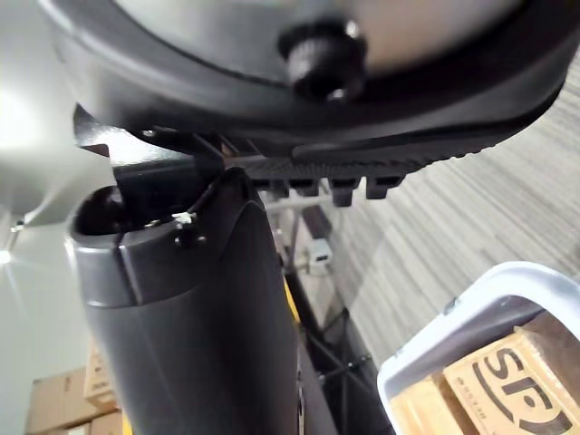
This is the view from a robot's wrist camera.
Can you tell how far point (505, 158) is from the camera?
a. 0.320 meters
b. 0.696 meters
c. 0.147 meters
b.
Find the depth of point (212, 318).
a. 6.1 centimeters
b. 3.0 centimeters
a.
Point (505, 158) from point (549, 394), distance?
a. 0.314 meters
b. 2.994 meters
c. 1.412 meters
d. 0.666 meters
d.
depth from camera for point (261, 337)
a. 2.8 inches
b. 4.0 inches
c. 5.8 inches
a.
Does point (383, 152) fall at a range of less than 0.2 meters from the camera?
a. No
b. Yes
b.
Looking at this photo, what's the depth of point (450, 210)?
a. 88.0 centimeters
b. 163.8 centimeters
a.
